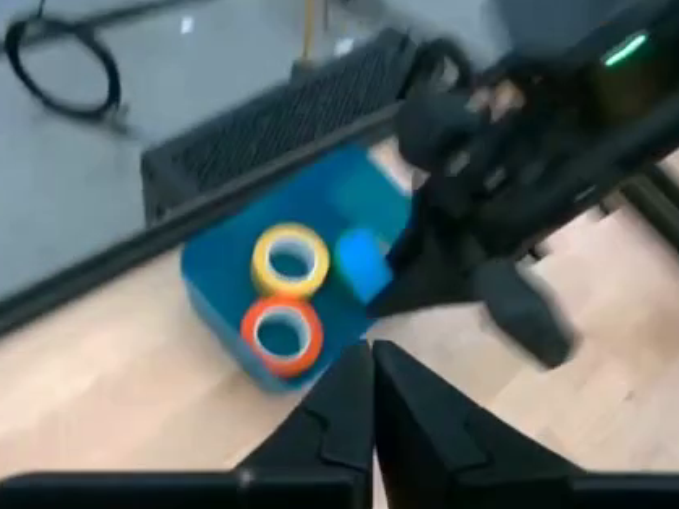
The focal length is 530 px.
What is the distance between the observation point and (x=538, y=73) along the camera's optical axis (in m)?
0.214

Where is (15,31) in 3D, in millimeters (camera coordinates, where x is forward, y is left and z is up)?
(1216, 771, 530)

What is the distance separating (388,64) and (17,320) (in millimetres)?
825

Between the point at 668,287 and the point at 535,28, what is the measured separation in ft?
1.534

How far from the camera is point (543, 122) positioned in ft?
0.810

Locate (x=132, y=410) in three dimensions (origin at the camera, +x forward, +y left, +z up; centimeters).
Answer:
(35.9, 14.6, -11.0)

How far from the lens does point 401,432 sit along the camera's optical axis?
0.080 metres

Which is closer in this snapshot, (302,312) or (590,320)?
(302,312)

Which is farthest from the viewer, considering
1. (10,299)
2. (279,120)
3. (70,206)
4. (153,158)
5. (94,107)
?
(94,107)

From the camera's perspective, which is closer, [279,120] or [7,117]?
[279,120]

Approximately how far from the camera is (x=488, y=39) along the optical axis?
2.152 m

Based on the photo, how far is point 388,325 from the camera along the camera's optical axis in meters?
0.448

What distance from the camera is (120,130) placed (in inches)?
56.69

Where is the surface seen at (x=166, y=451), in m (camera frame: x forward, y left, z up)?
(0.353, 0.120, -0.136)

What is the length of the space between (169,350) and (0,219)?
1098 millimetres

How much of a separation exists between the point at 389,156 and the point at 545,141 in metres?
0.293

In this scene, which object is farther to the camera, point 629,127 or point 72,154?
point 72,154

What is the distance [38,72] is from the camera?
1.441 metres

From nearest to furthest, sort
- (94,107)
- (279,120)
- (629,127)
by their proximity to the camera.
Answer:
(629,127) < (279,120) < (94,107)

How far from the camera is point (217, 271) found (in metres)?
0.410

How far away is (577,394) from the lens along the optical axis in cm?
47.0

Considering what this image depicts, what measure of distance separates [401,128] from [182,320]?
230 mm

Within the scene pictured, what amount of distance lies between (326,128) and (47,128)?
0.913m
